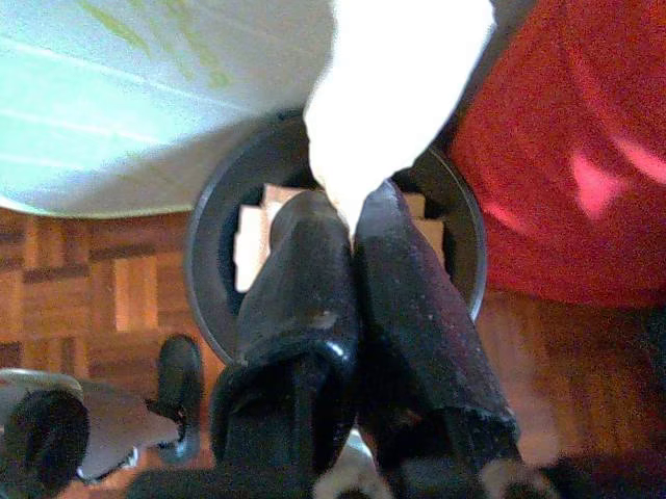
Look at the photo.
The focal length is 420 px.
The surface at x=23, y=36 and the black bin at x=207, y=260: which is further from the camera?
The black bin at x=207, y=260 is more distant.
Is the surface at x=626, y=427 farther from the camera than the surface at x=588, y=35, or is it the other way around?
the surface at x=626, y=427
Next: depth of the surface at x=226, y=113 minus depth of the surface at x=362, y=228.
The gap is 36.1 centimeters.
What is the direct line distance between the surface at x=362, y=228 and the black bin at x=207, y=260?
Best guess: 40.4 centimeters.
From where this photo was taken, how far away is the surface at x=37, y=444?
Roughly 30.7 centimeters.
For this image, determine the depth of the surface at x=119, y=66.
Its depth is about 32.5 centimeters.
